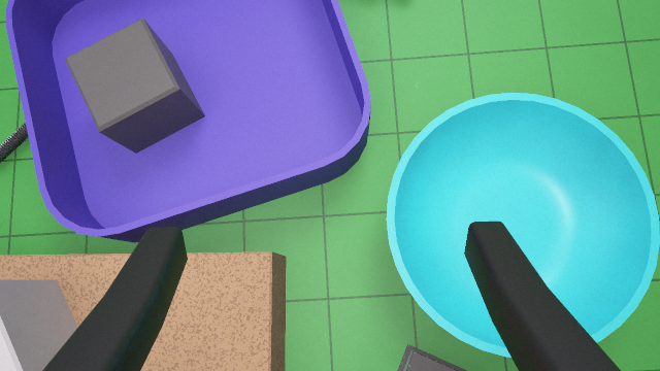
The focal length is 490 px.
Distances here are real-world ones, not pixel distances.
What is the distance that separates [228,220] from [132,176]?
0.156 ft

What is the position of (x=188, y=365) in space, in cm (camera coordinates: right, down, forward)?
(-4.9, 6.2, 16.9)

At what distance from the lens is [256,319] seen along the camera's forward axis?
0.560 ft

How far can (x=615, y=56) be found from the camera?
0.722ft

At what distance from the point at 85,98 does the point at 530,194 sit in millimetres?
184

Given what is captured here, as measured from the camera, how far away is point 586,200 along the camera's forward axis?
200mm

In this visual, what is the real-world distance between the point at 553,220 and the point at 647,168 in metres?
0.049

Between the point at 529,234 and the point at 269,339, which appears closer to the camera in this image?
the point at 269,339

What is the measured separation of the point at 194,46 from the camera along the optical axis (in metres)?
0.228

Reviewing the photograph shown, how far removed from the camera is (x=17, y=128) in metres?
0.228

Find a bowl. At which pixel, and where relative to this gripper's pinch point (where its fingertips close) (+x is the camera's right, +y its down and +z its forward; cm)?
[540, 199], offset (9.0, -0.9, 8.1)

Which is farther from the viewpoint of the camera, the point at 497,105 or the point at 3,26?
the point at 3,26

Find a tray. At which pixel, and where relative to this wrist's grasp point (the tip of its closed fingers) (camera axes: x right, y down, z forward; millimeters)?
(242, 85), offset (-39, -61, 99)

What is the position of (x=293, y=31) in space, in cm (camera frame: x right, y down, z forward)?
(-1.7, -7.2, 22.7)

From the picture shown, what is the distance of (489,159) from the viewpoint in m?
0.209

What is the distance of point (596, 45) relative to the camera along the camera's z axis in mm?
222

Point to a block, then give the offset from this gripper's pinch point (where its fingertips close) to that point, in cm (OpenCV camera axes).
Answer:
(134,87), offset (-7.4, -5.3, 6.4)

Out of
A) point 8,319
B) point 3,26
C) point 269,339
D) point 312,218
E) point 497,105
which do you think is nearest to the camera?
point 8,319

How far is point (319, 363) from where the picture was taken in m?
0.202

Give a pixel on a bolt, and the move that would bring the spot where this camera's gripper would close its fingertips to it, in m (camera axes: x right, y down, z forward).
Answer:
(13, 141), offset (-0.142, -0.034, 0.096)

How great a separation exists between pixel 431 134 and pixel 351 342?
92mm
